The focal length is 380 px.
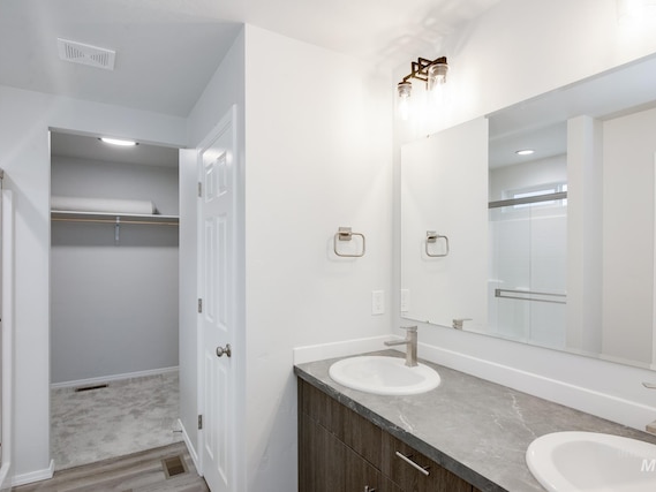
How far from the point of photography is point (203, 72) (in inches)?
84.4

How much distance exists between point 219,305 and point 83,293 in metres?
2.98

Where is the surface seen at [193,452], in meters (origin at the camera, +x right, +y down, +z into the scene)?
(-0.94, 1.45, 2.66)

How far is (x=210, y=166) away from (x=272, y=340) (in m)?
1.18

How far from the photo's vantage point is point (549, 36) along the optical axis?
1.35 metres

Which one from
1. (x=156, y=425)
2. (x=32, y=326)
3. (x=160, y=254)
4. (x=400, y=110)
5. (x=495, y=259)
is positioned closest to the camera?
(x=495, y=259)

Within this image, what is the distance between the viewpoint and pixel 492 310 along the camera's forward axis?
1.57 meters

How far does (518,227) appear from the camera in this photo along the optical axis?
147cm

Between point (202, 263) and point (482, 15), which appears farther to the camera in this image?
point (202, 263)

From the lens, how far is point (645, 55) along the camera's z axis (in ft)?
3.63

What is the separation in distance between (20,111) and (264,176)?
187 cm

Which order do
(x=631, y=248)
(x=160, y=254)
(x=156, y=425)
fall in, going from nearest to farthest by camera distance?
(x=631, y=248) → (x=156, y=425) → (x=160, y=254)

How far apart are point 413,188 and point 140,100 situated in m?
1.94

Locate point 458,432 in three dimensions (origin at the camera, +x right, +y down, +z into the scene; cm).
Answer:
(38, 55, 110)

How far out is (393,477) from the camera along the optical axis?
1.20 meters

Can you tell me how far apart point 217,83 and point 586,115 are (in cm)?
177

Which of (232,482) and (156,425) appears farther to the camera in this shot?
(156,425)

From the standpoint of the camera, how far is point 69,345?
13.6 feet

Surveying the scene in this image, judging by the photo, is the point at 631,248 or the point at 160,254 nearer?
the point at 631,248

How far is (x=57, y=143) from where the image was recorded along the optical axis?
369 cm

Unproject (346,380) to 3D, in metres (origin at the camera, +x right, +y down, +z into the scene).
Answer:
(0.07, 0.54, 1.51)

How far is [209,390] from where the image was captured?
2290 millimetres

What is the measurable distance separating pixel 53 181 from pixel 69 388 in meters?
2.22
